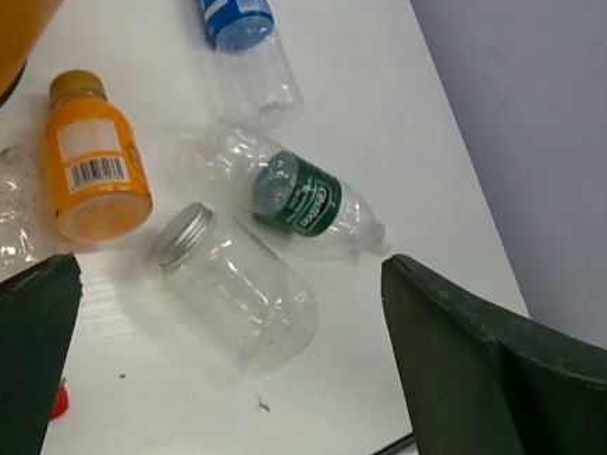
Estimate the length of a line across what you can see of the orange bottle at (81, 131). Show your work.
Actual span ≈ 12.1 cm
Endpoints: (66, 73), (111, 238)
Span in the image = √((111 - 66)² + (238 - 73)²) = 171 px
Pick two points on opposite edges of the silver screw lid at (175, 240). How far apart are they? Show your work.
Actual span ≈ 5.3 cm
Endpoints: (155, 261), (208, 209)
Span in the image = √((208 - 155)² + (261 - 209)²) = 74 px
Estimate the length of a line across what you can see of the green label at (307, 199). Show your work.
Actual span ≈ 6.1 cm
Endpoints: (288, 231), (324, 172)
Span in the image = √((324 - 288)² + (231 - 172)²) = 69 px
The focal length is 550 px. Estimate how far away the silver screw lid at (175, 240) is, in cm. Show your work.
Depth = focal length × actual span / span in the image = 550 × 5.3 / 74 = 39.4 cm
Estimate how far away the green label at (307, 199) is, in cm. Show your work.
Depth = focal length × actual span / span in the image = 550 × 6.1 / 69 = 48.6 cm
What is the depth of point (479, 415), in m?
0.084
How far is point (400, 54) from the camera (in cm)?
81.2
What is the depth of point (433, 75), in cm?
86.4
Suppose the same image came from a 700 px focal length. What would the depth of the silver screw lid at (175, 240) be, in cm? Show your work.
Depth = focal length × actual span / span in the image = 700 × 5.3 / 74 = 50.1 cm
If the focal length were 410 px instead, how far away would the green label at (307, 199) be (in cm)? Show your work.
Depth = focal length × actual span / span in the image = 410 × 6.1 / 69 = 36.2 cm
